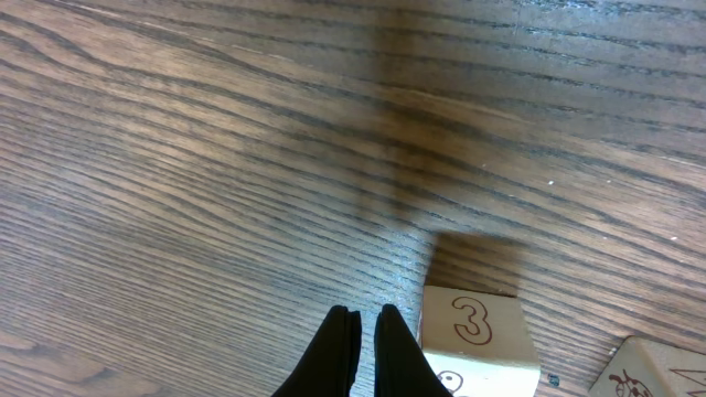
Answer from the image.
How far does the spot at pixel (263,63) lie from the point of view of this shot (metres)? Round it.
about 0.10 m

Compute the norm of the vector from the spot at pixel (263,63) to the spot at pixel (684,379). [metres] Round it.
about 0.15 m

I'm trying to figure out if the spot at pixel (380,195) or the spot at pixel (514,25) is closer to the camera. Which?
the spot at pixel (514,25)

Which one is closer to the lens, the spot at pixel (31,278) or the spot at pixel (531,54), in this image?
the spot at pixel (531,54)

Is the spot at pixel (467,96) in excess of 0.054 m from the lens?
yes

Work out how far the spot at pixel (467,96) is from the spot at pixel (514,25). [metres] Round it.
about 0.02 m

How far are the spot at pixel (380,195) and the spot at pixel (31,278) from each other (metres)? Round it.
about 0.17 m

